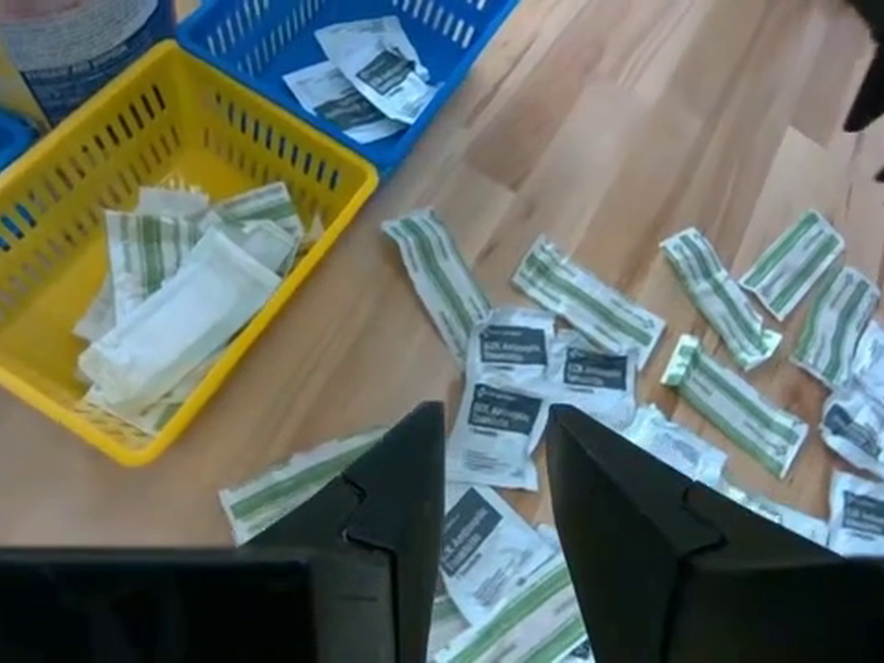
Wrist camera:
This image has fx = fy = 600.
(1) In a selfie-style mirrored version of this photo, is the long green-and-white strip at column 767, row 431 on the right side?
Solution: No
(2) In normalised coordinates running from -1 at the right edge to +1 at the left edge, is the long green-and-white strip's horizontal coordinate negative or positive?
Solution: Negative
